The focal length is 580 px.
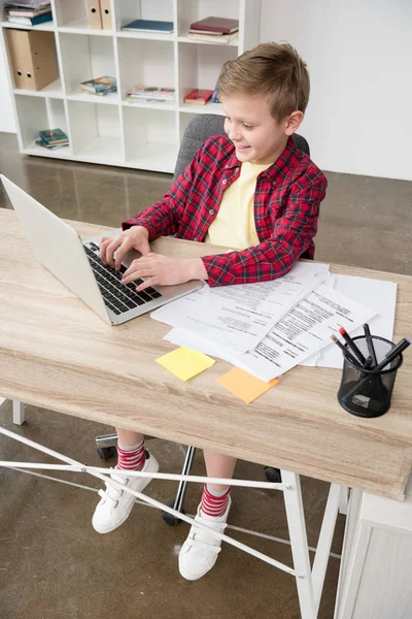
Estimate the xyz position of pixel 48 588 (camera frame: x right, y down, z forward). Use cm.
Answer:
(-41, 72, 150)

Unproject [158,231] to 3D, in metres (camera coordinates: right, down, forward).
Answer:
(-0.13, -0.20, 1.51)

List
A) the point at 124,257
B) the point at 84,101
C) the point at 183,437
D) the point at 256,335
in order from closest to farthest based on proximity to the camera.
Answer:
the point at 183,437
the point at 256,335
the point at 124,257
the point at 84,101

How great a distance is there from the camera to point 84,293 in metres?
1.15

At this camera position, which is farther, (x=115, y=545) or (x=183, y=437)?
(x=115, y=545)

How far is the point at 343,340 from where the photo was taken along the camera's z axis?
1.09 meters

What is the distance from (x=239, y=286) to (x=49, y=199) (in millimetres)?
2548

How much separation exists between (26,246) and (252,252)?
56 cm

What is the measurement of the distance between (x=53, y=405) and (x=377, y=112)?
3.17 metres

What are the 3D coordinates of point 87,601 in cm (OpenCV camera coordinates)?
(-30, 74, 147)

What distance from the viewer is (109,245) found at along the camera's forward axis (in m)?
1.33

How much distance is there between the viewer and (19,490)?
1.75 metres

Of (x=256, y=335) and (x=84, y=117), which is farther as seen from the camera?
(x=84, y=117)

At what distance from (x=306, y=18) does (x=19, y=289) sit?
9.34 feet

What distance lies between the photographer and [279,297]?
1.22 metres

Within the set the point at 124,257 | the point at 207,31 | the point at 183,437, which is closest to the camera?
the point at 183,437

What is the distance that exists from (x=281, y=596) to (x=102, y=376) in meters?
0.86

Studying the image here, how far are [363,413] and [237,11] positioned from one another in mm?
3120

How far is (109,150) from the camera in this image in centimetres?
400

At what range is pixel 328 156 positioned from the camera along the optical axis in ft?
12.4

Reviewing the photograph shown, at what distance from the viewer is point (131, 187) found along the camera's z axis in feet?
12.0

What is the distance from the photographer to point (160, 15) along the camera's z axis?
3.53m
